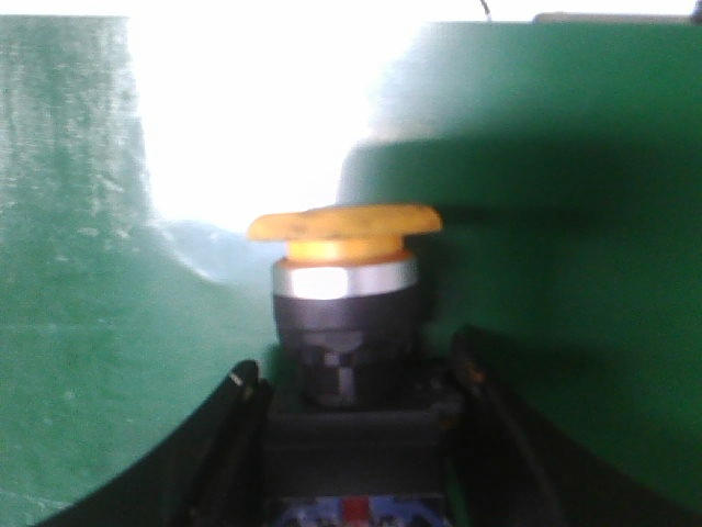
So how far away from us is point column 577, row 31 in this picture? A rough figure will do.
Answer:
Depth: 11 centimeters.
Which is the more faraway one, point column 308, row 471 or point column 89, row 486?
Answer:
Point column 89, row 486, by depth.
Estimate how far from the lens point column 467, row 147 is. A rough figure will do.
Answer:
I'd estimate 12 centimeters.
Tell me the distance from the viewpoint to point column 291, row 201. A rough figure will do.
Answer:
About 12 centimeters.
